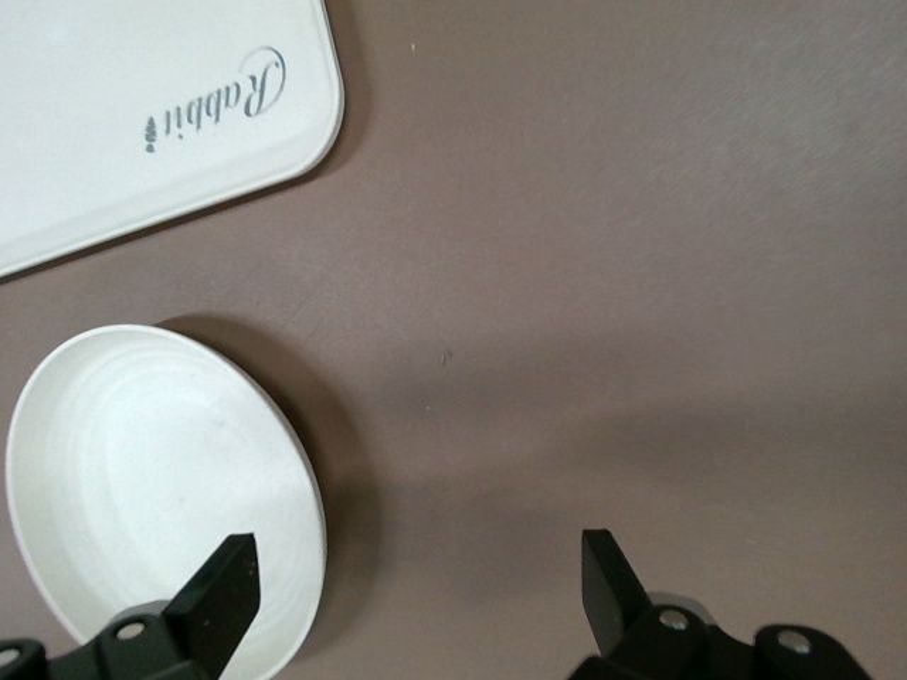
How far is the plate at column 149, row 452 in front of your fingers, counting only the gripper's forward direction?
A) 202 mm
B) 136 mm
B)
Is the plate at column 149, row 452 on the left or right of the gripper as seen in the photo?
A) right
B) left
B)
